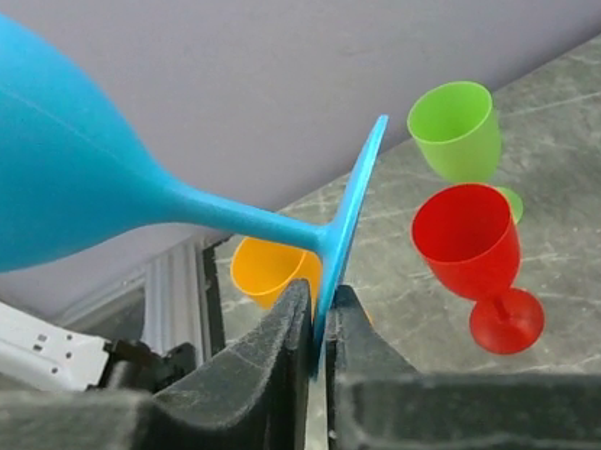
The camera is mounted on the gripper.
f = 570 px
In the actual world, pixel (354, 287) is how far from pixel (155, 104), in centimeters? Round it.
34 centimeters
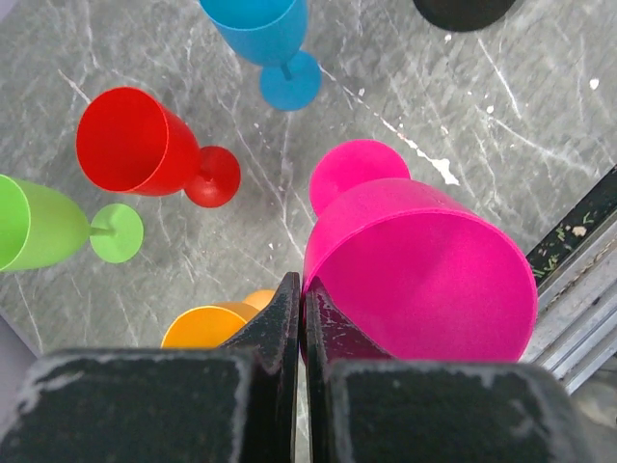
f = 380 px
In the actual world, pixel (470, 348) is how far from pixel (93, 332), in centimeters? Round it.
47 centimeters
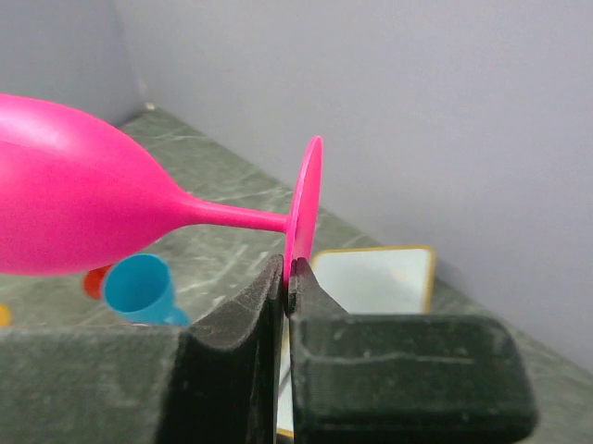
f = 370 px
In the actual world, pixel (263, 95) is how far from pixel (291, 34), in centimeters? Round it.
14 centimeters
